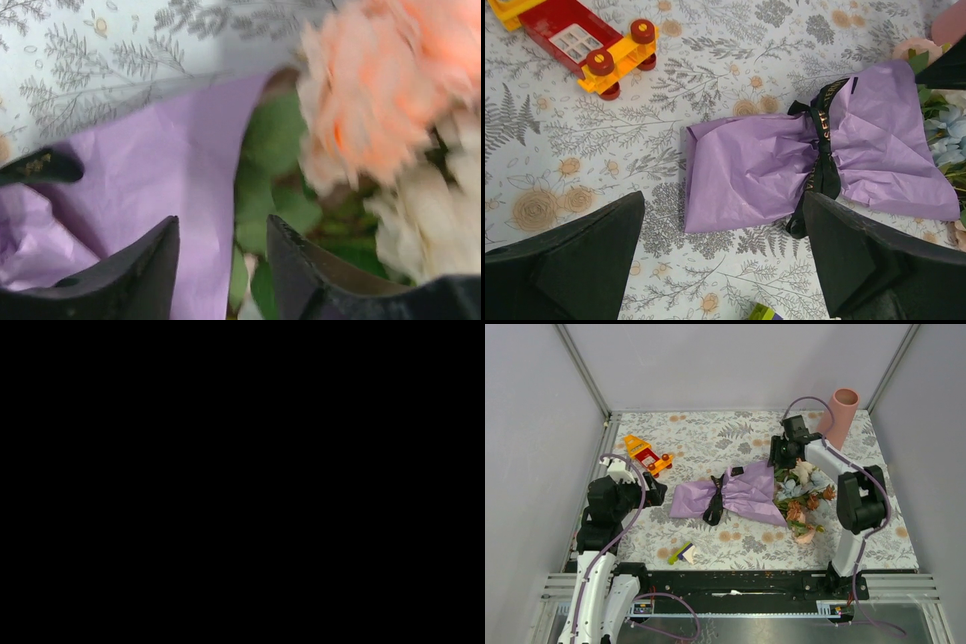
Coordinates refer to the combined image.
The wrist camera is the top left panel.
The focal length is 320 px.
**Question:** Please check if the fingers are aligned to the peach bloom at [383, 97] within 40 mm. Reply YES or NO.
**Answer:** NO

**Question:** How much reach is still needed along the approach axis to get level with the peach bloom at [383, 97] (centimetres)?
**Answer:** approximately 1.7 cm

